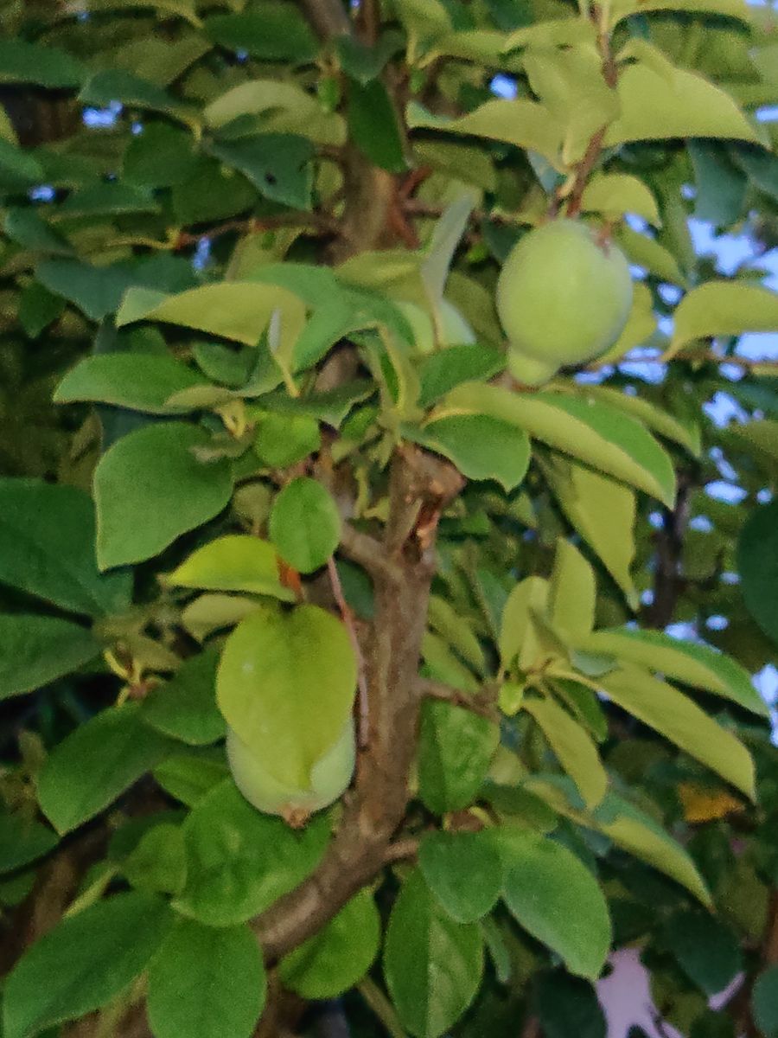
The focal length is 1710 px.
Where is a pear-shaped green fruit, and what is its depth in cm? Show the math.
Location: (561, 299)
Edge pixels: (528, 384), (586, 227)
Size in pixels = √((586 − 528)² + (384 − 227)²) = 167 px
Actual size ≈ 6.3 cm
Depth = focal length × actual size ÷ size in pixels = 1710 × 6.3 ÷ 167 = 64.5 cm
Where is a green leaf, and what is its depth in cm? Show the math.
Location: (577, 432)
Edge pixels: (456, 387), (674, 474)
Size in pixels = √((674 − 456)² + (474 − 387)²) = 235 px
Actual size ≈ 8.6 cm
Depth = focal length × actual size ÷ size in pixels = 1710 × 8.6 ÷ 235 = 62.6 cm
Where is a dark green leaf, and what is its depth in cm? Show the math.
Location: (243, 857)
Edge pixels: (175, 901), (327, 819)
Size in pixels = √((327 − 175)² + (901 − 819)²) = 173 px
Actual size ≈ 7.1 cm
Depth = focal length × actual size ÷ size in pixels = 1710 × 7.1 ÷ 173 = 70.2 cm
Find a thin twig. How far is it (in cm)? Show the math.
Location: (356, 650)
Edge pixels: (331, 555), (366, 744)
Size in pixels = √((366 − 331)² + (744 − 555)²) = 192 px
Actual size ≈ 7.9 cm
Depth = focal length × actual size ÷ size in pixels = 1710 × 7.9 ÷ 192 = 70.4 cm
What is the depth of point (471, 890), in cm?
69.6
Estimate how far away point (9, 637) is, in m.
0.719
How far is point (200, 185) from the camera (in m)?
0.847
